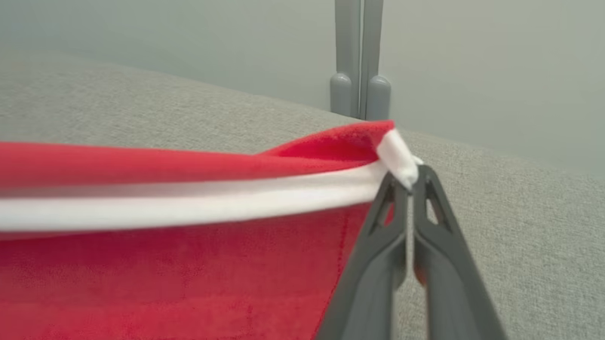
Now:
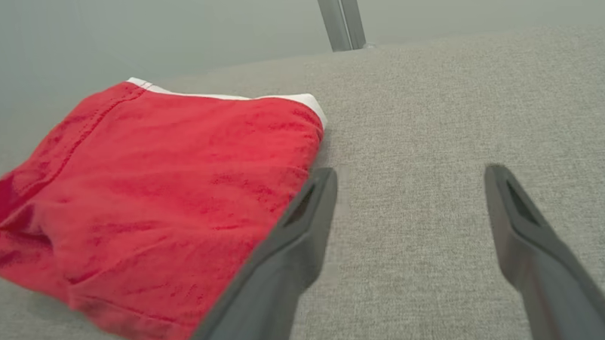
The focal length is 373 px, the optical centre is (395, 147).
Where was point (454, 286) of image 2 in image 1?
out of view
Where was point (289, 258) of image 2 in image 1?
on the gripper
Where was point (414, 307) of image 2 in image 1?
out of view
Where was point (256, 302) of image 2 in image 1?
on the gripper
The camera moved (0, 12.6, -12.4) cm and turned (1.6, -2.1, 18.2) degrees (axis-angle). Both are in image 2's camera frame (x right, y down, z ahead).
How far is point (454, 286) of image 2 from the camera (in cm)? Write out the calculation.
Match in image 1: out of view, so can't triangulate
Depth ≈ 17.6 cm
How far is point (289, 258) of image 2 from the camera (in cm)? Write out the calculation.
Match in image 1: it moves with the camera, so can't triangulate
Depth ≈ 7.8 cm
